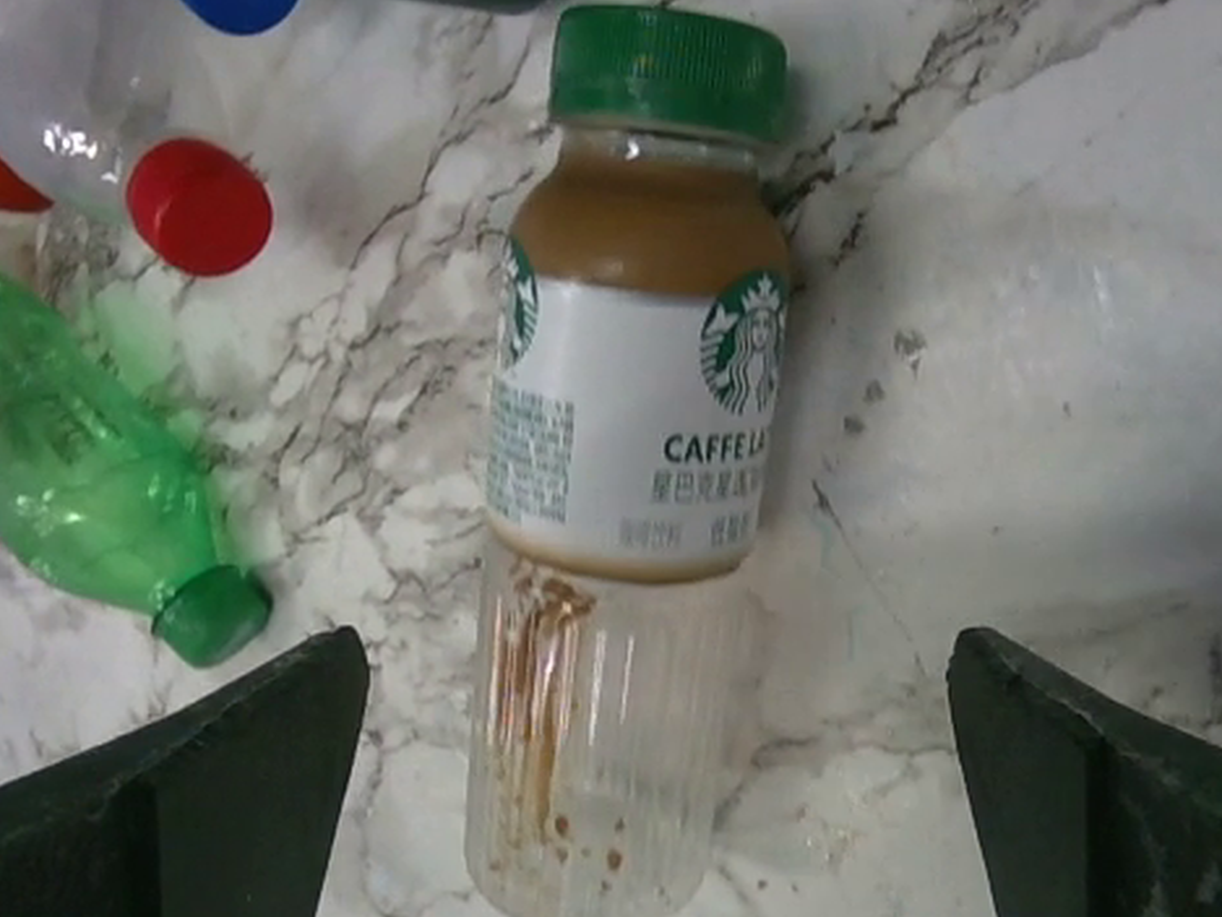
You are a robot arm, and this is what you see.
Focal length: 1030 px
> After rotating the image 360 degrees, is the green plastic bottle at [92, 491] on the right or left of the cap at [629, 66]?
left
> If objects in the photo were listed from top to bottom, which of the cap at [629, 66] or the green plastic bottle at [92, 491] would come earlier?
the cap
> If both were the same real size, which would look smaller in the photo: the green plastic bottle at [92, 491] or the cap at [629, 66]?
the green plastic bottle
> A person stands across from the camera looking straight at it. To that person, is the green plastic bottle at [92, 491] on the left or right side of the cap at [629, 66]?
right
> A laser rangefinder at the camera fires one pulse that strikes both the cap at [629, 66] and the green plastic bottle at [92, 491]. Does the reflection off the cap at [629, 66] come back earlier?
yes
